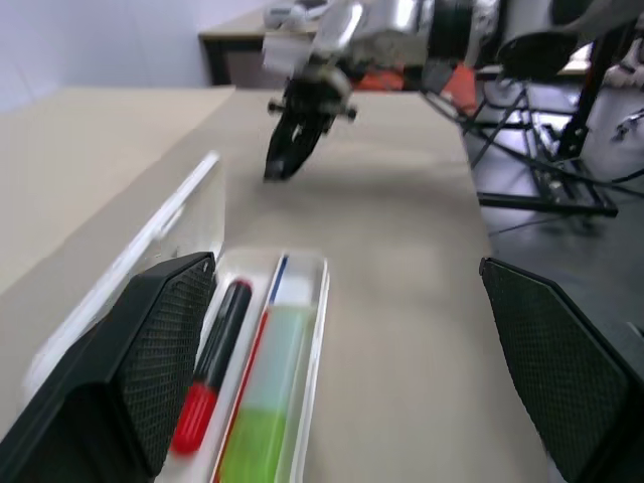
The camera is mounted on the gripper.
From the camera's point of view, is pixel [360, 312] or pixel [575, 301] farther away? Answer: pixel [360, 312]
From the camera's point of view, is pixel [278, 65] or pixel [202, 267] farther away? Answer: pixel [278, 65]
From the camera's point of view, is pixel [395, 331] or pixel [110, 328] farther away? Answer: pixel [395, 331]
